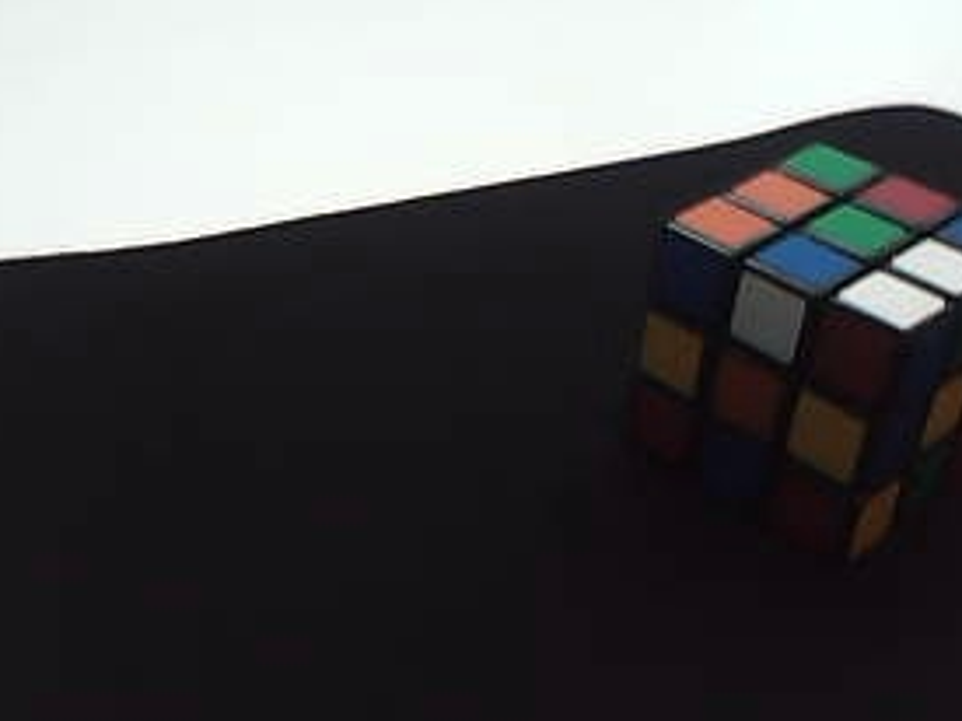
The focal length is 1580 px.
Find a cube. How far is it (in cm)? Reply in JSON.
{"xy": [837, 306], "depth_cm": 29.9}
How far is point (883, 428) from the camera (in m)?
0.302
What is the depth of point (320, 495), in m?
0.335
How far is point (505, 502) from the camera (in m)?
0.336
